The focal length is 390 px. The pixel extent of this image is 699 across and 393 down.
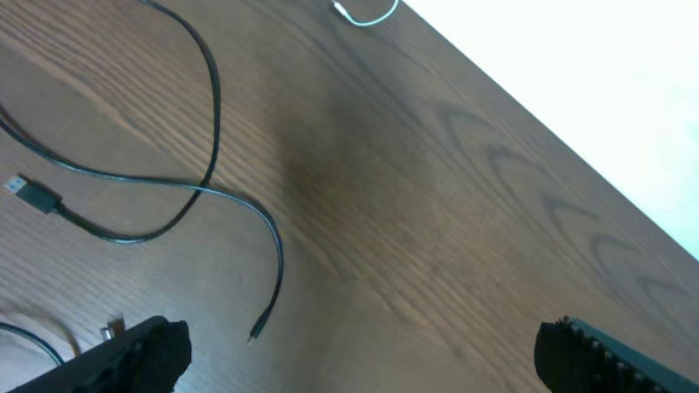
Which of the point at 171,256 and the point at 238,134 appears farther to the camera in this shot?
the point at 238,134

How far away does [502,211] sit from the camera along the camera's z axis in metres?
0.503

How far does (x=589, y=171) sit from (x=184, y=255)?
557 mm

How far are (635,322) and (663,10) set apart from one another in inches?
16.16

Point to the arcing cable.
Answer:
(217, 105)

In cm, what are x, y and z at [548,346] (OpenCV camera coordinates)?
(5.1, 3.8, 9.7)

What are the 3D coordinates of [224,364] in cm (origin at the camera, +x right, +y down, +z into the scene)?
(-11.5, 15.5, 36.4)

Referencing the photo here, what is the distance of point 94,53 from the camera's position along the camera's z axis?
38.9 cm

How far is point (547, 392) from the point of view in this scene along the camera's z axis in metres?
0.466

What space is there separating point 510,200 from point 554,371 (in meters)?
0.451

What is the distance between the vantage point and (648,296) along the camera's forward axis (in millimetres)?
554

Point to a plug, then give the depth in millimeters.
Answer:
[30, 194], 344 millimeters

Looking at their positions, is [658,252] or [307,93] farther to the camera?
[658,252]

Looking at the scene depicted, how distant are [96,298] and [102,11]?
0.915 feet

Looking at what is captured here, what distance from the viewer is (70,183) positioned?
0.358 meters

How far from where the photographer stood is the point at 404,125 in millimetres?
484

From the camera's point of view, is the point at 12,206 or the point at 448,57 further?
the point at 448,57

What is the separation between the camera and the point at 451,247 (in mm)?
468

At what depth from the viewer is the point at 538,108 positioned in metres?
0.541
